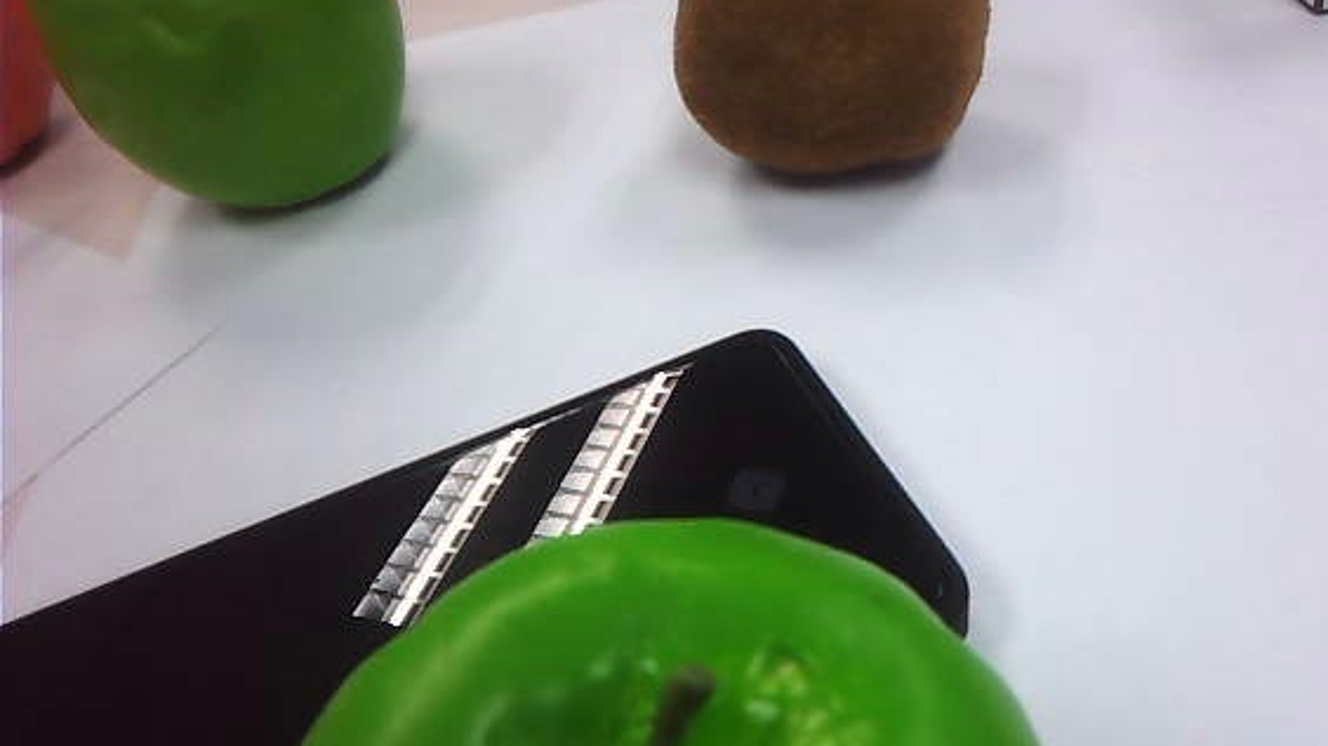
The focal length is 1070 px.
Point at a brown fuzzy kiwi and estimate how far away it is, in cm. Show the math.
Position in the image: (830, 52)
Opposite edges: (676, 55), (983, 55)
Size in the image = 983 − 676 = 307 px
Real size ≈ 6.7 cm
Depth = focal length × real size ÷ size in the image = 1070 × 6.7 ÷ 307 = 23.4 cm
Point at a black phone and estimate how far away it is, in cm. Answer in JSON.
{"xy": [166, 690], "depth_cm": 17.3}
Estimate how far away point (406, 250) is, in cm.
26.3
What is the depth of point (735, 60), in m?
0.23
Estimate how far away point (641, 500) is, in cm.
18.6
